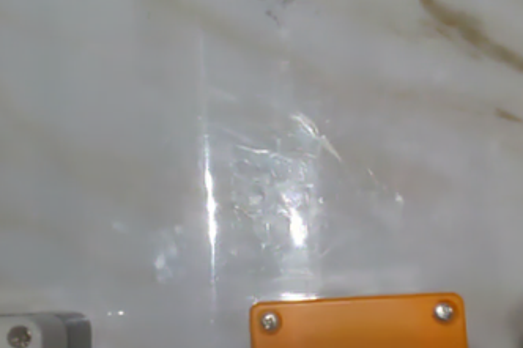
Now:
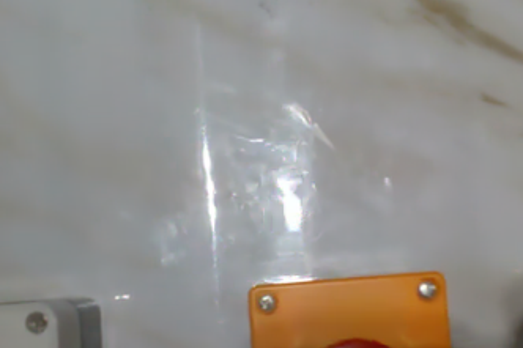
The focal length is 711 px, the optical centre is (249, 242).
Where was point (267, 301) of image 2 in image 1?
[269, 320]
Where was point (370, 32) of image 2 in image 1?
[383, 42]
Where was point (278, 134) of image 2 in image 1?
[284, 145]
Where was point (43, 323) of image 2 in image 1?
[26, 338]
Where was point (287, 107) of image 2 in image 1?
[294, 118]
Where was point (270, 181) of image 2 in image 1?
[274, 194]
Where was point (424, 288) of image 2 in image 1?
[440, 311]
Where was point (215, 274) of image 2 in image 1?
[213, 292]
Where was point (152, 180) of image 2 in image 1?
[149, 191]
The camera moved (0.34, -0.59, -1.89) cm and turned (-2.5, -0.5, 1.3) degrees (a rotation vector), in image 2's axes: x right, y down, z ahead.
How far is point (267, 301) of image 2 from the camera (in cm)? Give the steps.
Same point in image 1: (269, 320)
Lens distortion: small
Corrected for the turn = (269, 320) rotated by (2.5, 0.5, -1.3) degrees = (277, 288)
Shift in y = 288 − 301 = -13 px
Pixels from centre = 288 − 242 = 46 px
Depth = (focal length × move down − pixels from centre × move ahead) ÷ shift = (711 × (-0.59) − 46 × (-1.89)) ÷ (-13) = (-419.49 − (-86.94)) ÷ (-13) = -332.55 ÷ (-13) = 25.6 cm
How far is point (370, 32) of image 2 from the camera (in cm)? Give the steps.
Same point in image 1: (383, 42)
Lens distortion: small
Corrected for the turn = (383, 42) rotated by (2.5, 0.5, -1.3) degrees = (386, 5)
Shift in y = 5 − 32 = -27 px
Pixels from centre = 5 − 242 = -237 px
Depth = (focal length × move down − pixels from centre × move ahead) ÷ shift = (711 × (-0.59) − (-237) × (-1.89)) ÷ (-27) = (-419.49 − 447.93) ÷ (-27) = -867.42 ÷ (-27) = 32.1 cm
